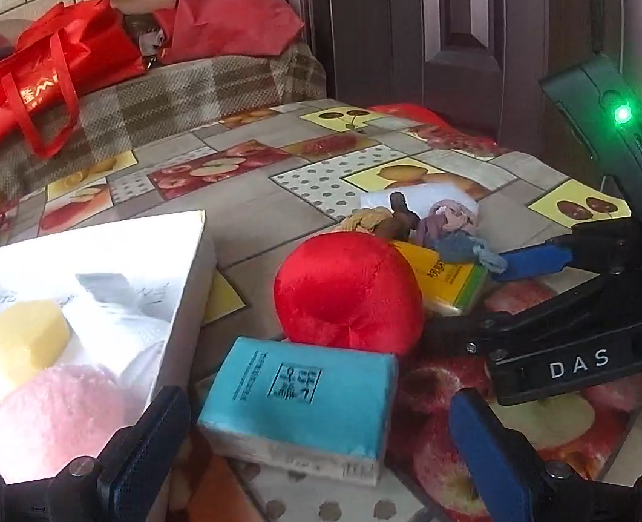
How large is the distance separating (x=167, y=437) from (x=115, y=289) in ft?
0.441

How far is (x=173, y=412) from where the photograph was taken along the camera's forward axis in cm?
9.4

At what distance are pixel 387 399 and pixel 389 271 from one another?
0.164 feet

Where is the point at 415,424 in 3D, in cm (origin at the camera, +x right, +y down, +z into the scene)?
(4.2, 7.2, 15.0)

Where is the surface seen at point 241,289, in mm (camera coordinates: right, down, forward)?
(-52, 18, 240)

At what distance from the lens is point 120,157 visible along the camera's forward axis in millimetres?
544

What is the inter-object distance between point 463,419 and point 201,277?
171mm

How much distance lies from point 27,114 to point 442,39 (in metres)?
0.854

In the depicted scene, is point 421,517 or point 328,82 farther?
point 328,82

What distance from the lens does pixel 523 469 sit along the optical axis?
0.065m

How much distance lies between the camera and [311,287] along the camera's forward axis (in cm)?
15.0

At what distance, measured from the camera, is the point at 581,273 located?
0.228m

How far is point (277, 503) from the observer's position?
4.85 inches

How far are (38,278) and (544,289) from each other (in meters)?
0.392

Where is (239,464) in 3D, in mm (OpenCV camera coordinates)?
(-35, 85, 138)

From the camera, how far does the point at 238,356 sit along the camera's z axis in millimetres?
153

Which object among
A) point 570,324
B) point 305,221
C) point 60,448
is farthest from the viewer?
point 305,221

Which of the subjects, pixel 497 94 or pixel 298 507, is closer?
pixel 298 507

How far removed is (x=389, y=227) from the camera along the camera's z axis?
0.221m

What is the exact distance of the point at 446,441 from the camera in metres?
0.141

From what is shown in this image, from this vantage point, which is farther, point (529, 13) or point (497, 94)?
point (497, 94)

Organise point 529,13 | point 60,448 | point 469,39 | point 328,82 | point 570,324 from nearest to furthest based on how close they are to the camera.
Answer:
1. point 60,448
2. point 570,324
3. point 529,13
4. point 469,39
5. point 328,82

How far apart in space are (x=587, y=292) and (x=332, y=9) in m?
0.836
